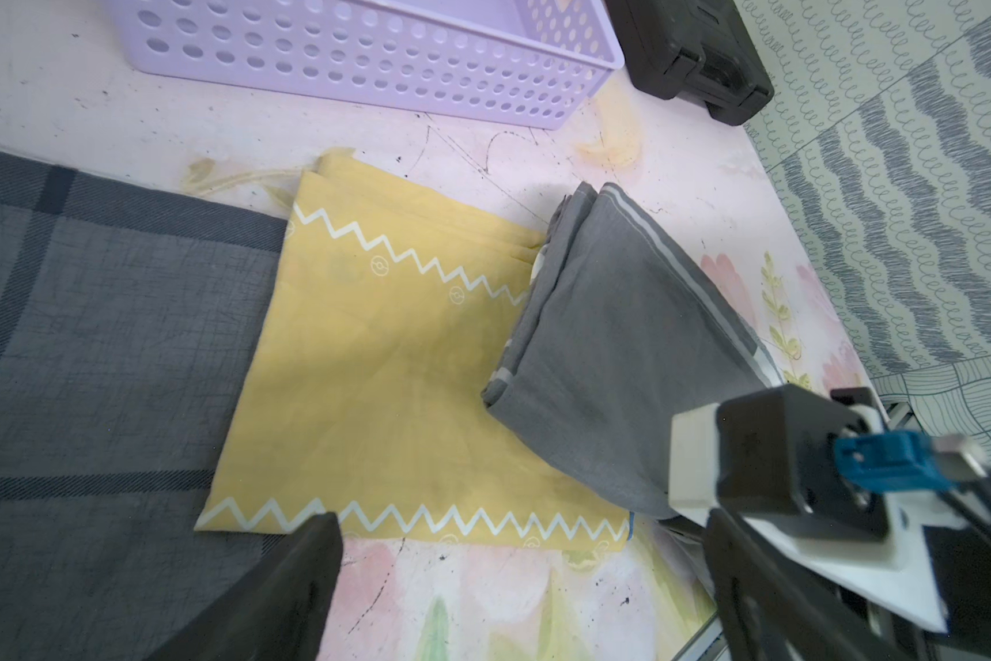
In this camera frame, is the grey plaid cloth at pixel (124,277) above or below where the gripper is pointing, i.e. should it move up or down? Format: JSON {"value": "up"}
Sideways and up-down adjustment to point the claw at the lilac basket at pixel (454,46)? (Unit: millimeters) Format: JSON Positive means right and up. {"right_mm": -46, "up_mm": 121}
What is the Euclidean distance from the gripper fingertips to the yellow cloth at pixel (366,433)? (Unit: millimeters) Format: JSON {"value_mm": 134}
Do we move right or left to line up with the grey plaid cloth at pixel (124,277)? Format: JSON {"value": "left"}
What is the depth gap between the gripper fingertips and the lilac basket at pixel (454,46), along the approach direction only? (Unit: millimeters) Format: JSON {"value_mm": 246}
